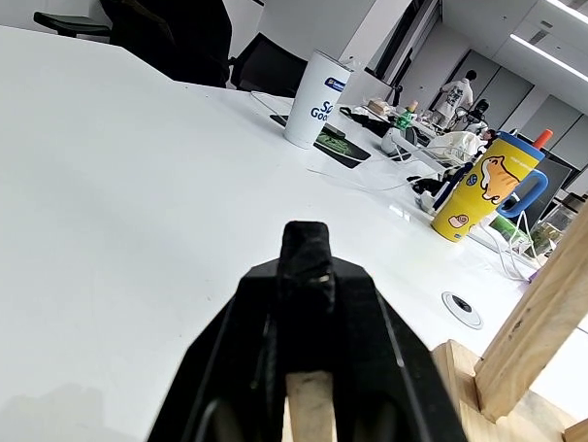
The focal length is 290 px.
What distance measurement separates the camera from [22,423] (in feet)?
0.386

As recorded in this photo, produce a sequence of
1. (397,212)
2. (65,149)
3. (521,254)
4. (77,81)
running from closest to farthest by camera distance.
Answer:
(65,149)
(77,81)
(397,212)
(521,254)

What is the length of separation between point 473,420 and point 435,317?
14.2cm

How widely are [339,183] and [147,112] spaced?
0.326 metres

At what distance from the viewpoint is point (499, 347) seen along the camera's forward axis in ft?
0.669

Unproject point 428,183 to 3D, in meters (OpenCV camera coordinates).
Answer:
(0.374, -0.104, 0.817)

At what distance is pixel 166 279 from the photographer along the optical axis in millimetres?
209

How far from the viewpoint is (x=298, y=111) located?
0.615 metres

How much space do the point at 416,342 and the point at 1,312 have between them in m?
0.197

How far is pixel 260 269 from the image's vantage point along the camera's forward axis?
8.1 centimetres

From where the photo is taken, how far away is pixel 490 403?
193 millimetres

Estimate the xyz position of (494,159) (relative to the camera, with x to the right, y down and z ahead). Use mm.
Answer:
(357, -108, 524)

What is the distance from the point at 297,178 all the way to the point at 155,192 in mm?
242

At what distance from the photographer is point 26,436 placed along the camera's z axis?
0.114 metres

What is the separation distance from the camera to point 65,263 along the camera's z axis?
0.614 ft

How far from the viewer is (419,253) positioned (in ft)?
1.502

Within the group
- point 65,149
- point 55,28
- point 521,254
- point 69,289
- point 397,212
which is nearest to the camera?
point 69,289

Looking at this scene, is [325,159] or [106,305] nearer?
[106,305]

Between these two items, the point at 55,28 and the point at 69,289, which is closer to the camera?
the point at 69,289

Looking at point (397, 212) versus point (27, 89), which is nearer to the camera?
point (27, 89)

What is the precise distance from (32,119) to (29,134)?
34 mm

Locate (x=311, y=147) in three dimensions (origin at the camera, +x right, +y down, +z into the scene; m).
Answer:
(0.041, -0.162, 0.667)

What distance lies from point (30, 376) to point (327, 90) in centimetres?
58.1
